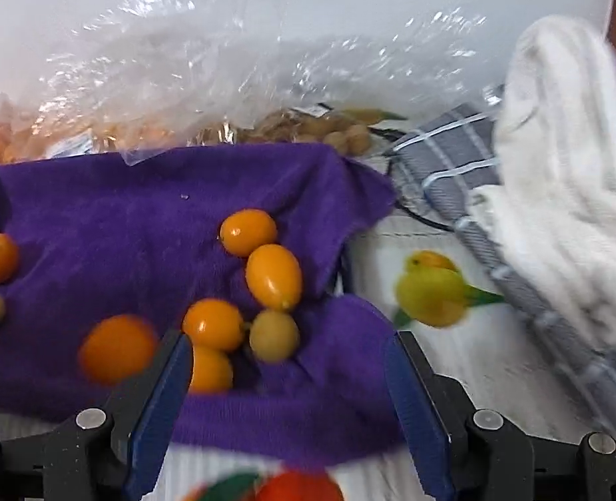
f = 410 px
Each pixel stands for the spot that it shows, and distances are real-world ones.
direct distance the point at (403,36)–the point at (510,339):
247mm
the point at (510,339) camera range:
229mm
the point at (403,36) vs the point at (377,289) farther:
the point at (403,36)
